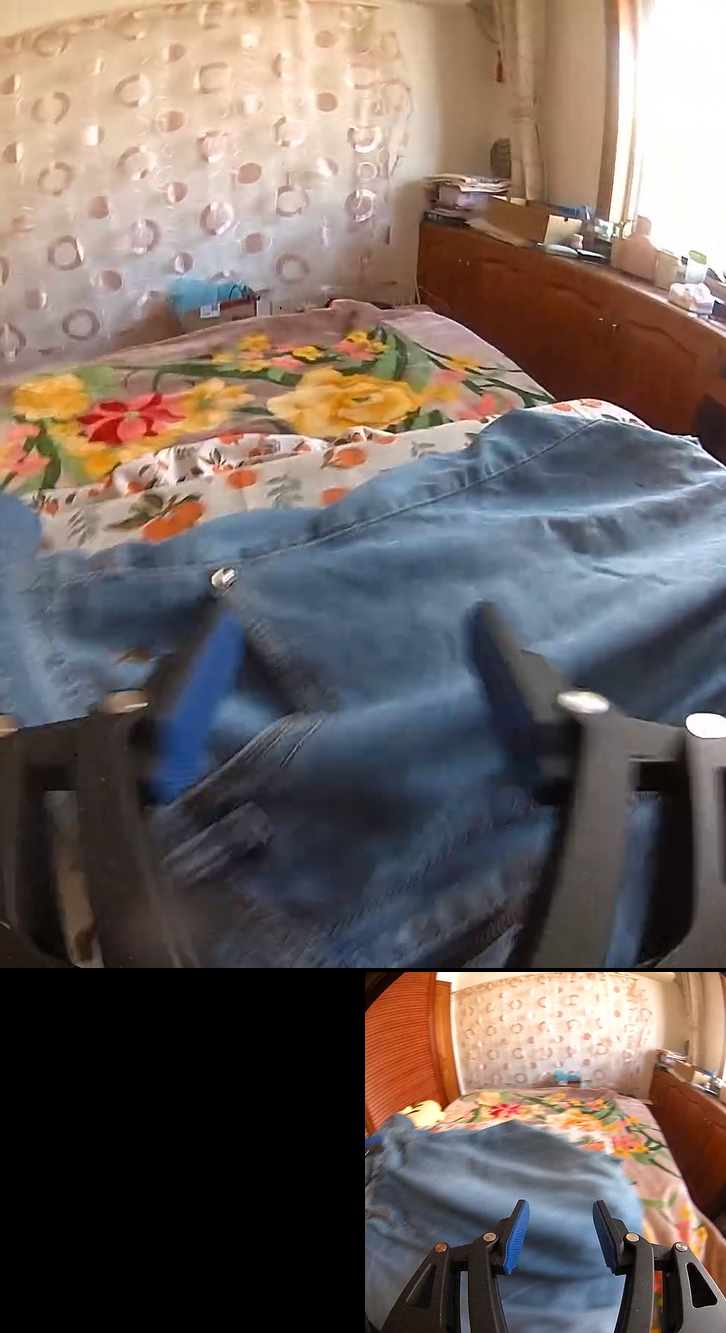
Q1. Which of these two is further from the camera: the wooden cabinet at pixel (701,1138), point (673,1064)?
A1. point (673,1064)

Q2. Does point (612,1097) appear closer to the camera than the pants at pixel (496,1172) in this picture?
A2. no

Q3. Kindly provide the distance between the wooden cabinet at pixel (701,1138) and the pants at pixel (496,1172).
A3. 49.5 inches

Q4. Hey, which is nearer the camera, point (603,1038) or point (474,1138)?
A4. point (474,1138)

